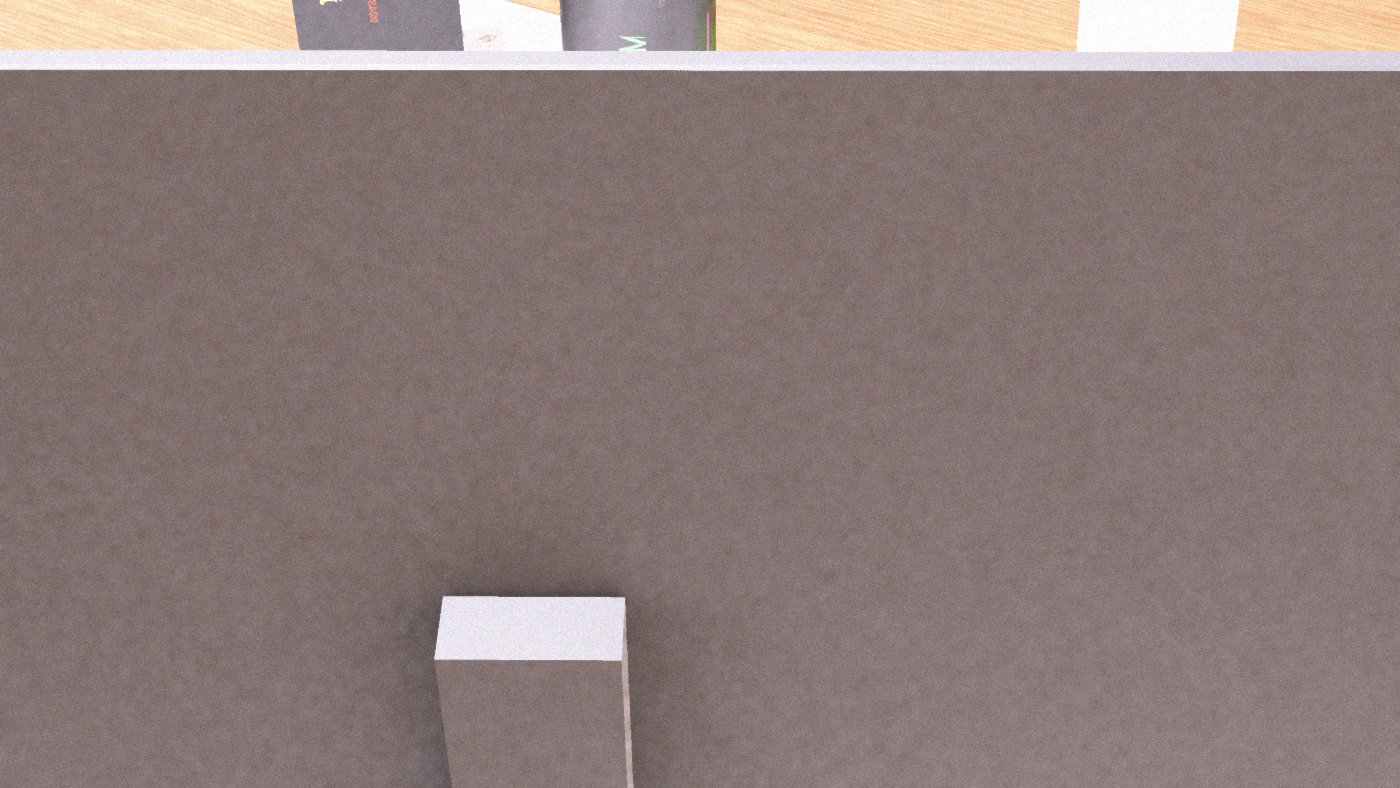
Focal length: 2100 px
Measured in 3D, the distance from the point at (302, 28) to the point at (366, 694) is 26 inches.
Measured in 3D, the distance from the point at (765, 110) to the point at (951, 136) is 2 inches.
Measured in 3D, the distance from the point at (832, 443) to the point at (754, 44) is 91 inches.
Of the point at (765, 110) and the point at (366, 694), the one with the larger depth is the point at (366, 694).
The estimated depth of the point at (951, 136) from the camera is 21 inches.
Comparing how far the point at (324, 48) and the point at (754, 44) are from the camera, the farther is the point at (754, 44).
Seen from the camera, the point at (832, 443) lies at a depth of 23 inches.
